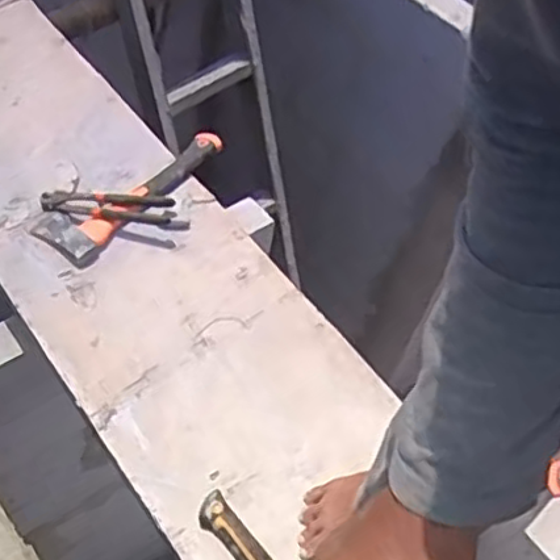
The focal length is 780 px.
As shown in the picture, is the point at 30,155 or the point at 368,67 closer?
the point at 30,155

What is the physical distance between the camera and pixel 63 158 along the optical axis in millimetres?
1305

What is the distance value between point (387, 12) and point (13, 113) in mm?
1198

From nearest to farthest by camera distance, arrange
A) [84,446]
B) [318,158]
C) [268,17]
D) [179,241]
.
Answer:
[179,241], [84,446], [268,17], [318,158]

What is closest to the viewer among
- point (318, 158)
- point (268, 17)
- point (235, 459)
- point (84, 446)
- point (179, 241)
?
point (235, 459)

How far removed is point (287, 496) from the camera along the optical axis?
3.427ft

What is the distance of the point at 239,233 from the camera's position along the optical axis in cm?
127.2

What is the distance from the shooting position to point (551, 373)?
39.4 centimetres

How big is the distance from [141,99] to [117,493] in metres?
1.020

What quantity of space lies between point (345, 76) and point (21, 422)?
54.21 inches

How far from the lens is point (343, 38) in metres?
2.200

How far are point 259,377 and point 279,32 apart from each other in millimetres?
1263

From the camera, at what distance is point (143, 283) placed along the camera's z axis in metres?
1.192

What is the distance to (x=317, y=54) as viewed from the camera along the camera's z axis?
220.3 cm

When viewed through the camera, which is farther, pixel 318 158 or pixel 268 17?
pixel 318 158

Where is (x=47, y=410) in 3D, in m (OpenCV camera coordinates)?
(-0.449, 0.252, 1.465)

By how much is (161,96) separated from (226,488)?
1.054 meters

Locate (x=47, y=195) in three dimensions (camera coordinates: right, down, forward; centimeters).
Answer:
(-38.4, -14.2, 125.0)

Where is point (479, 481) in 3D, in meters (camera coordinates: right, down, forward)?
(0.097, 0.100, 0.413)

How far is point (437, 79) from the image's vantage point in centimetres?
237.6

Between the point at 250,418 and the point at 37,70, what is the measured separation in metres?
0.802

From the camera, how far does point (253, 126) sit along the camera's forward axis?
2029 mm

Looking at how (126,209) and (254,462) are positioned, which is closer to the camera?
(254,462)
